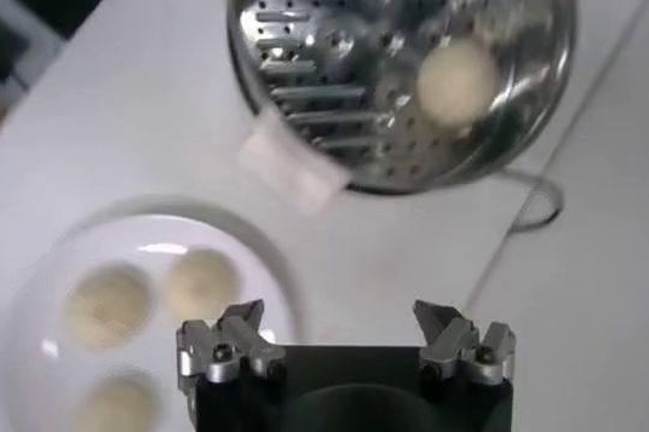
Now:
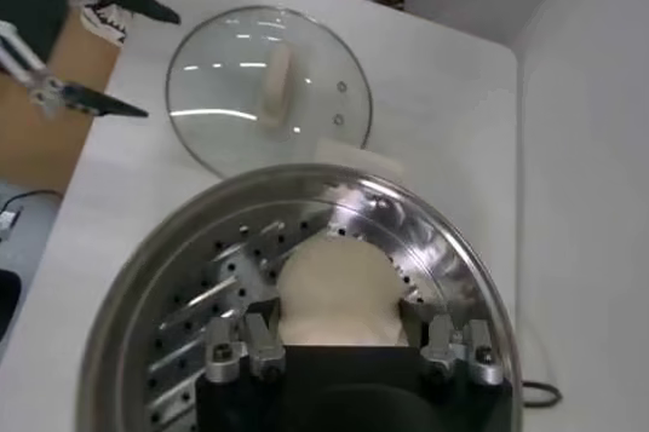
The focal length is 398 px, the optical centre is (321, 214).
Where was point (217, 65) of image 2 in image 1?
out of view
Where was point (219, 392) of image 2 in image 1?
on the gripper
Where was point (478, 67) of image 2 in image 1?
out of view
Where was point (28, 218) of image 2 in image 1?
out of view
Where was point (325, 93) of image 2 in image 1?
out of view
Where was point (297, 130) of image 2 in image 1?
out of view
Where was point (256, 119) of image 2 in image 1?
out of view
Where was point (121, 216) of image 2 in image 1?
out of view
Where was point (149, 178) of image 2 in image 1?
out of view
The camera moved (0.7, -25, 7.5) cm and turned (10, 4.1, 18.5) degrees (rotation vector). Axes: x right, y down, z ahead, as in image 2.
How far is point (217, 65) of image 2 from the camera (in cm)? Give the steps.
In image 1: out of view, so can't triangulate
Estimated depth ≈ 53.9 cm
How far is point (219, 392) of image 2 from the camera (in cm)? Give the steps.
In image 1: it moves with the camera, so can't triangulate
Estimated depth ≈ 13.1 cm
